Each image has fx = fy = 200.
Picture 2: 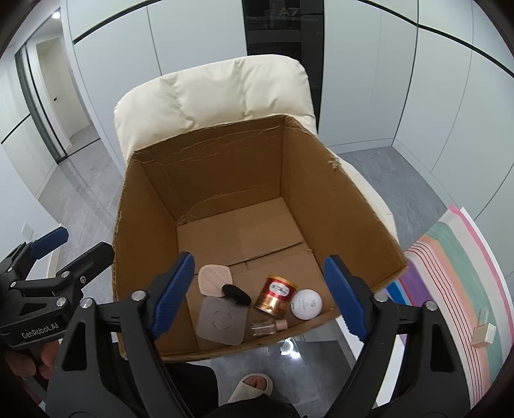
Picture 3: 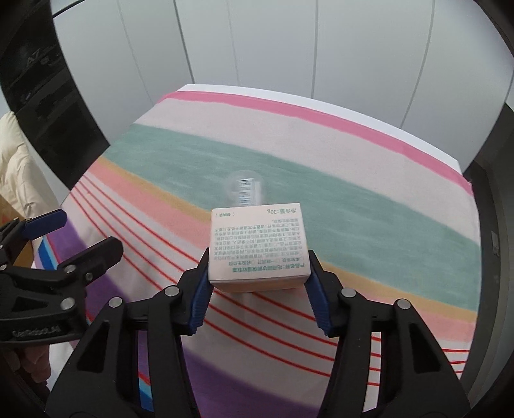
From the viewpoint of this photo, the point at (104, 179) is 214 mm away.
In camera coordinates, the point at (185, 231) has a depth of 165 mm.
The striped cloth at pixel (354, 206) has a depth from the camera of 167 mm.
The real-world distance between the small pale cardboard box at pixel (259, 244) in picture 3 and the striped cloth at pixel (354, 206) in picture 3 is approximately 113 mm.
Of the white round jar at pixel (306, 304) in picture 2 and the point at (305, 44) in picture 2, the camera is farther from the point at (305, 44) in picture 2.
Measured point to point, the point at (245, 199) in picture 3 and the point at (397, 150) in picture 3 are 207 mm apart.
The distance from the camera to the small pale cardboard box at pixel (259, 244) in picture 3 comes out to 98 mm.
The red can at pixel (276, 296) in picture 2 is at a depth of 288 mm.
